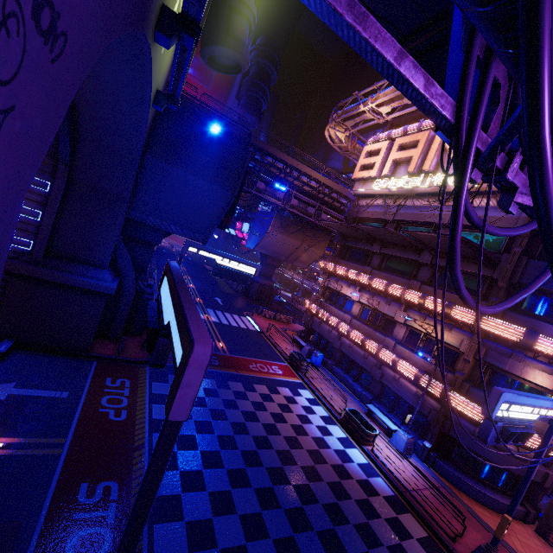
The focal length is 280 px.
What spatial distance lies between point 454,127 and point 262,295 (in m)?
41.2

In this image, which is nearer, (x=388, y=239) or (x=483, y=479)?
(x=483, y=479)

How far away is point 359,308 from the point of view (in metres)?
25.0

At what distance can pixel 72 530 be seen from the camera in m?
7.31

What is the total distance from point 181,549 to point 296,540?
387 centimetres

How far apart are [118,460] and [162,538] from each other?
120 inches

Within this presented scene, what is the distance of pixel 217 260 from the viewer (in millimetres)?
17953

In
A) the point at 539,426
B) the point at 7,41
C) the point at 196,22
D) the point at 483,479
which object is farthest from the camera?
the point at 483,479

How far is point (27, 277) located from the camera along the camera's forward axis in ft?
42.1

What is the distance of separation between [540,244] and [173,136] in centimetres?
2047

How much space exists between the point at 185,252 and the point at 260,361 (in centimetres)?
1077

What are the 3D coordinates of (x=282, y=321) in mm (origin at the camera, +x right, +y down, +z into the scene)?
(858, 6009, 36625)

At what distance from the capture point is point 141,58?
22.9 ft

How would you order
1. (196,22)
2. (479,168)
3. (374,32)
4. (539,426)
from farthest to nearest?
(539,426) → (196,22) → (479,168) → (374,32)

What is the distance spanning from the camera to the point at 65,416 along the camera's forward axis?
417 inches

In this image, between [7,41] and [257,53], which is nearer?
[7,41]

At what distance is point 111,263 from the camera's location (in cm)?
1594

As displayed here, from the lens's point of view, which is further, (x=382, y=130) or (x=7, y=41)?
(x=382, y=130)

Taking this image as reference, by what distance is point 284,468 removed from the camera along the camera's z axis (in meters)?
12.2

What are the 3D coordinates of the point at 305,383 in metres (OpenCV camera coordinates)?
(2.24, 8.25, 21.38)

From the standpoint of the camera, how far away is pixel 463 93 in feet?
10.0

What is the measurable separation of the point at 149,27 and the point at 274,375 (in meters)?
19.9

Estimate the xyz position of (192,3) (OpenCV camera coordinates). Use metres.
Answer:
(-1.70, -5.51, 5.59)
